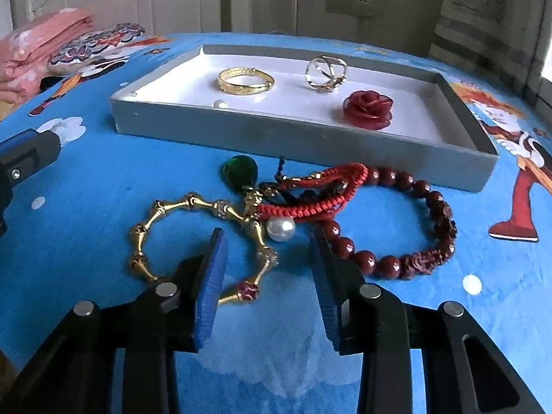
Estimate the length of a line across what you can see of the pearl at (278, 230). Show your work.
True size: about 1.4 cm
Edges: (266, 230), (295, 230)
Size in the image = 295 - 266 = 29 px
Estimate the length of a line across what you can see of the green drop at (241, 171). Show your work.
True size: about 2.3 cm
Edges: (224, 182), (256, 163)
Size in the image = sqrt((256 - 224)^2 + (182 - 163)^2) = 37 px
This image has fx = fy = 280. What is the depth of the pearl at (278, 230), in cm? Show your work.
Distance = focal length * true size / size in the image = 280 * 1.4 / 29 = 13.5 cm
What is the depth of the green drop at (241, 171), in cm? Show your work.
Distance = focal length * true size / size in the image = 280 * 2.3 / 37 = 17.4 cm
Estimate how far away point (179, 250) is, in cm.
12.9
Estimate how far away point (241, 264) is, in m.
0.12
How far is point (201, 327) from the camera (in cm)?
6.8
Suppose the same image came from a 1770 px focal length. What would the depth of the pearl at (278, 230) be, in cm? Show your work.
Distance = focal length * true size / size in the image = 1770 * 1.4 / 29 = 85.4 cm
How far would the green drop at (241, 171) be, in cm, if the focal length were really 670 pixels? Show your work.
Distance = focal length * true size / size in the image = 670 * 2.3 / 37 = 41.6 cm
